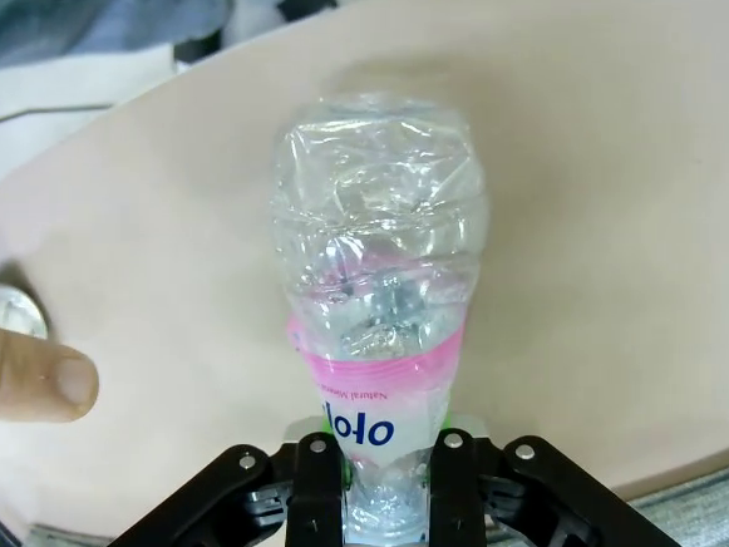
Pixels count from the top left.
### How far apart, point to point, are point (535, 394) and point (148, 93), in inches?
7.1 in.

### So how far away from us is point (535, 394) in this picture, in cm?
17.2 cm.

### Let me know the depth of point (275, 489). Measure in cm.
9.6 cm.

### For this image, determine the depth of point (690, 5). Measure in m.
0.102 m.

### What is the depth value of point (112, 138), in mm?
143 mm.

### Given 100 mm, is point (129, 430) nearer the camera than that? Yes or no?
No.

